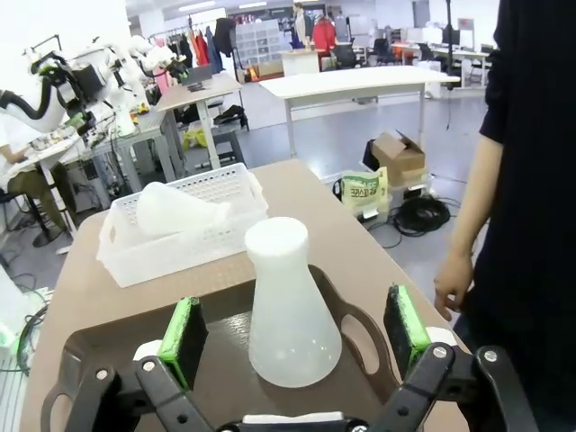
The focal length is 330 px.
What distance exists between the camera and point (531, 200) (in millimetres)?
280

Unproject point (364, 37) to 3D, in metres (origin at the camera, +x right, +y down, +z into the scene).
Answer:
(1.464, -3.654, 5.507)

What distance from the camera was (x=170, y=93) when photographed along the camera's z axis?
2.403 metres

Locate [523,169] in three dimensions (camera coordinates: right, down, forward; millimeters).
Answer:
(258, -61, 289)

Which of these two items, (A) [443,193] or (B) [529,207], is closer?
(B) [529,207]

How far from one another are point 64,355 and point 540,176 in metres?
0.617

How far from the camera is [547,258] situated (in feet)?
0.857

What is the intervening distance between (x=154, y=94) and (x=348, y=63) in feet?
11.565

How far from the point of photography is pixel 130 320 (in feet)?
1.283

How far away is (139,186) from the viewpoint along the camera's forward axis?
2.153 metres

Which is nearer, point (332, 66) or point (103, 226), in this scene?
point (103, 226)

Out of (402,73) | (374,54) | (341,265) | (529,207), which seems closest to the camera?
(529,207)

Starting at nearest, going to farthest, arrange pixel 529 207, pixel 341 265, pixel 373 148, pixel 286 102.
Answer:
1. pixel 529 207
2. pixel 341 265
3. pixel 286 102
4. pixel 373 148

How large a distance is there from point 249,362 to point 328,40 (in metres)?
5.883

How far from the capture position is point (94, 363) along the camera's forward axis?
0.363 m

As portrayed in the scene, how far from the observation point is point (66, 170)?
222.2 cm

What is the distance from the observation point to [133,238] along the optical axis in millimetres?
594

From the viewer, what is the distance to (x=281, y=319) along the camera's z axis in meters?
0.267

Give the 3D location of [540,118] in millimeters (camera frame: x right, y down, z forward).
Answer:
(257, -109, 248)

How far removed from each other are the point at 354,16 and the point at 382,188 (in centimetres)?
517.2

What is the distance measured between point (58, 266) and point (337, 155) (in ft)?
8.428

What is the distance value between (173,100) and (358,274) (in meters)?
2.057
